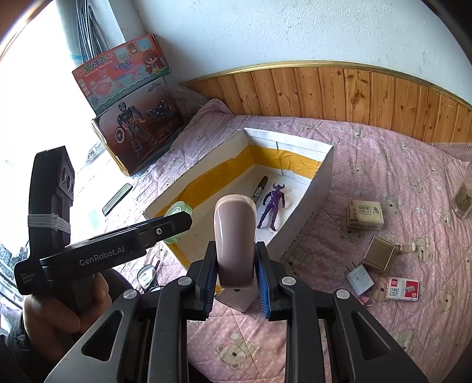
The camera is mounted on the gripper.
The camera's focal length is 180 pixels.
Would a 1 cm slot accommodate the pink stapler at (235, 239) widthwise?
no
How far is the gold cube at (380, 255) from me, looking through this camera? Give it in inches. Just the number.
7.9
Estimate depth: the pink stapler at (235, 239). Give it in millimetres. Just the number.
99
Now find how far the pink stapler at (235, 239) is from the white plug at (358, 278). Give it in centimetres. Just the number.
24.5
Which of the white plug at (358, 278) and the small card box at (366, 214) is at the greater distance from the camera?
small card box
